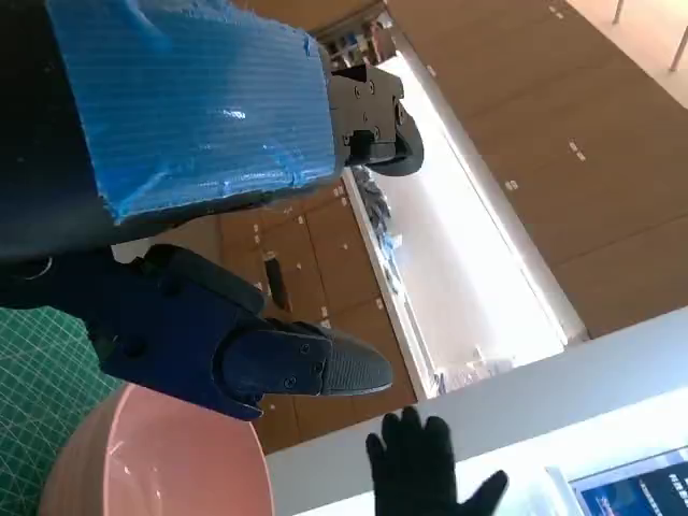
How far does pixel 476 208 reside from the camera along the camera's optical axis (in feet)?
7.636

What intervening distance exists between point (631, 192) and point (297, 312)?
149.8 centimetres

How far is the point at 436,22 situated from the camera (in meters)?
2.733

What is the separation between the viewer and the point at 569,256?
165.2cm

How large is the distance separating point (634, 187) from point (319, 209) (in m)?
1.422

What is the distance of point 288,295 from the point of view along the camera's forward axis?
2.044 metres

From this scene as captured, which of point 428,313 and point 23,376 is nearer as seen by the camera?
point 23,376

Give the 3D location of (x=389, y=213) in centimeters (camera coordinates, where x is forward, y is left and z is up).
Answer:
(249.9, -27.8, 28.0)

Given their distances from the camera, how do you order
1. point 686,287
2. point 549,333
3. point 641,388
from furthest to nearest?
point 549,333 > point 686,287 > point 641,388

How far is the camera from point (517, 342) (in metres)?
1.921

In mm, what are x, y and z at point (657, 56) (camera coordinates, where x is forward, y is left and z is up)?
(2583, -1945, 1263)

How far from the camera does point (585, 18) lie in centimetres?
226.8

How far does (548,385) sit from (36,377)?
0.941 metres

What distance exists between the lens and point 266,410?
1.788 m

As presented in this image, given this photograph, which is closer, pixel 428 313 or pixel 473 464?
pixel 473 464

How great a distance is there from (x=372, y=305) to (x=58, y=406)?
1.607 metres

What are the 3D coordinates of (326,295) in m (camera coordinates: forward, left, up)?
(1.980, 0.077, -0.161)

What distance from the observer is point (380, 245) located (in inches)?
87.21

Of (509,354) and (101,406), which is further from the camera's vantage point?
(509,354)

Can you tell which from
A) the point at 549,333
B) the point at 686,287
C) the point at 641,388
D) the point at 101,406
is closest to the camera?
the point at 101,406

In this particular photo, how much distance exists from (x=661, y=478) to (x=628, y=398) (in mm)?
194

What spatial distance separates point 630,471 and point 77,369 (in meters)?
1.057

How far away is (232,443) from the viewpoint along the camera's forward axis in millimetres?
339
